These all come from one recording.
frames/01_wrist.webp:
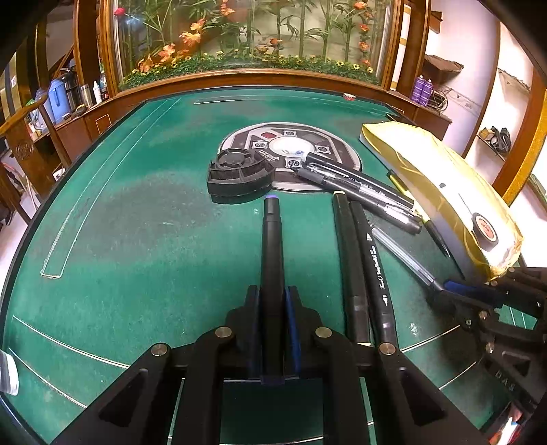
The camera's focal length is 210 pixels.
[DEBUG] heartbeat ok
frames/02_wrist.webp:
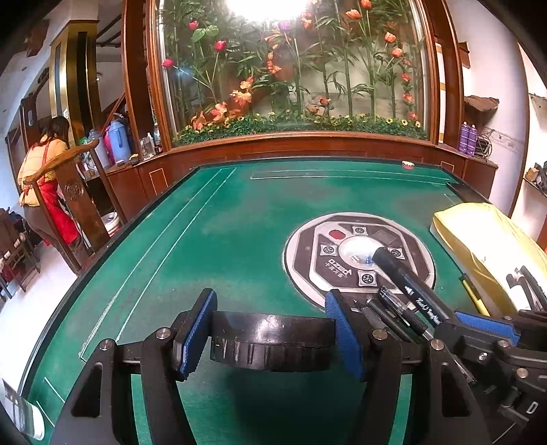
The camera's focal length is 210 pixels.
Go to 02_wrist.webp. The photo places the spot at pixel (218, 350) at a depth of 9 cm.
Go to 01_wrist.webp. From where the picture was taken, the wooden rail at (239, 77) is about 95 cm away.
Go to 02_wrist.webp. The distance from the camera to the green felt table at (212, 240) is 30 cm.
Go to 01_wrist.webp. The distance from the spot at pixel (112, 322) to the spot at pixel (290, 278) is 14 cm.
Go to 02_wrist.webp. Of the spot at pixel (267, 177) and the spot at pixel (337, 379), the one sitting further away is the spot at pixel (267, 177).
